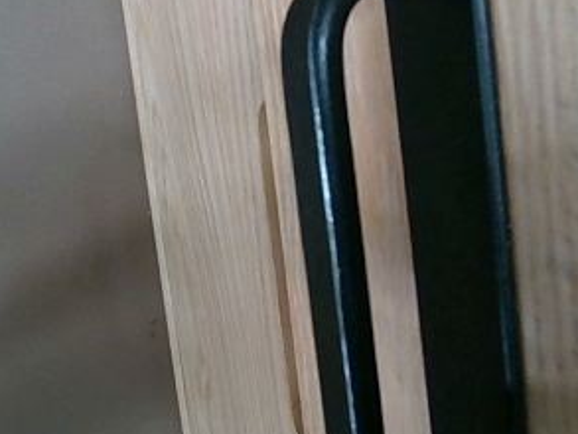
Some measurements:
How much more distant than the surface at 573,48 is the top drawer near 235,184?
15.8 cm
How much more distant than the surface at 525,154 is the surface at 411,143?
2.4 cm
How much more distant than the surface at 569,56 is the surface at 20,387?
24.2 cm
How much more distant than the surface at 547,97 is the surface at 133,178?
24.7 cm
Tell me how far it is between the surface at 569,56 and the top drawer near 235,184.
17.1 cm
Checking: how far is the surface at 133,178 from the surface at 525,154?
27.0 cm
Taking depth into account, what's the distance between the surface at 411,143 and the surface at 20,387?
27.8 cm
